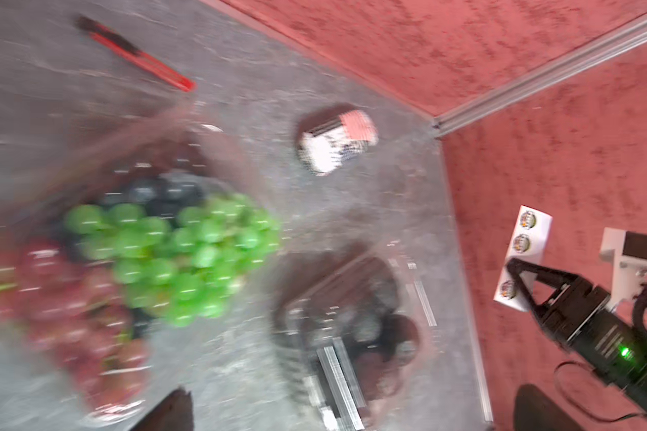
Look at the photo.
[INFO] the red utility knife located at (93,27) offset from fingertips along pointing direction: 0.284 meters.
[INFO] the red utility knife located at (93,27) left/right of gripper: Left.
